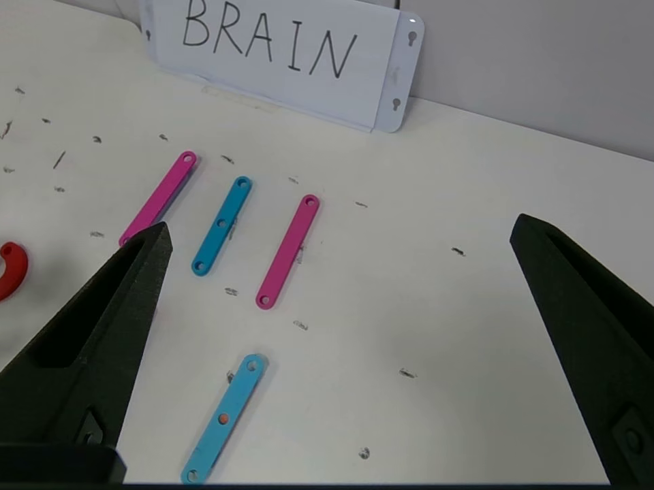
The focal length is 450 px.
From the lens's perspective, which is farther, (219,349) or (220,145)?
(220,145)

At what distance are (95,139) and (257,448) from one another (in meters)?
0.406

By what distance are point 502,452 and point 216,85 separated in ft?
1.620

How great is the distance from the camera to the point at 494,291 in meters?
0.414

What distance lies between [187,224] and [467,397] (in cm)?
31.9

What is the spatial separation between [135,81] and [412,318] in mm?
454

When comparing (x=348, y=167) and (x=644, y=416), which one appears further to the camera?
(x=348, y=167)

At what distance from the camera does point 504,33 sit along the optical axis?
1.331ft

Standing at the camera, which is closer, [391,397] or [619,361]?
[619,361]

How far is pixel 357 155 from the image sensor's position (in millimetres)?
487

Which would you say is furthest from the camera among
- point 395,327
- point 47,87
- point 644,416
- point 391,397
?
point 47,87

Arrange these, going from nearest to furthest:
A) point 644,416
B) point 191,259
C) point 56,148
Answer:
1. point 644,416
2. point 191,259
3. point 56,148

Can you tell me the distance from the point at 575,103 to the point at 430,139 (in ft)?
0.456

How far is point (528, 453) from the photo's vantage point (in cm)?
35.7

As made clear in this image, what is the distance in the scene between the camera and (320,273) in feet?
1.421

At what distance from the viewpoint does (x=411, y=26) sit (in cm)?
42.5

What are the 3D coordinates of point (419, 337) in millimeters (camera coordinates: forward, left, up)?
(401, -83, -83)

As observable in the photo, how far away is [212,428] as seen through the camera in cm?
37.0

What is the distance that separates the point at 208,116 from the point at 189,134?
32mm

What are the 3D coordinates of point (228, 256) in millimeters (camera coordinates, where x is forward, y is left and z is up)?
(448, 101, -11)

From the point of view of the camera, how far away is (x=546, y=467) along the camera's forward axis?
1.156ft

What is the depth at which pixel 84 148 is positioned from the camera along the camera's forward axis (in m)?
0.522

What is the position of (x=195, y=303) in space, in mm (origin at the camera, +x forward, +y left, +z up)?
(429, 130, -58)
